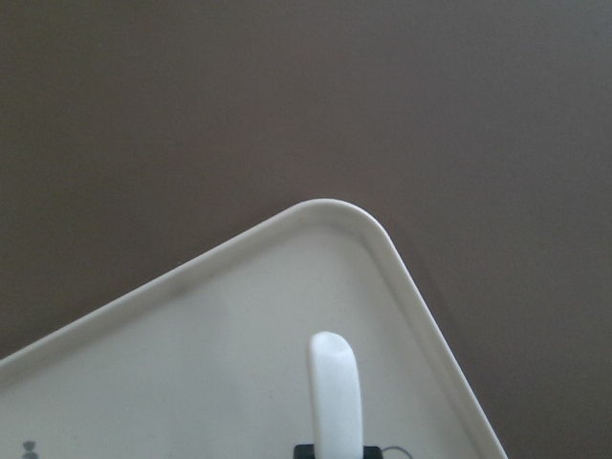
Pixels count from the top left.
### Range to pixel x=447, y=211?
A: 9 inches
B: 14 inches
A

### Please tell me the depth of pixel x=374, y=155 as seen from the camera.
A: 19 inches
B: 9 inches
B

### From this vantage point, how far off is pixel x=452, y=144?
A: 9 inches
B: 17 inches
A

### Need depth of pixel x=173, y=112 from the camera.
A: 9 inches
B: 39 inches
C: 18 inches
A

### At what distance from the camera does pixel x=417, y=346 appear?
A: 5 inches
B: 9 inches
B

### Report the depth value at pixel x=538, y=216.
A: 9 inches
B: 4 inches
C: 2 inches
A

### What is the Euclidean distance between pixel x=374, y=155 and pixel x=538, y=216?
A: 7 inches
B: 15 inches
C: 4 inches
C

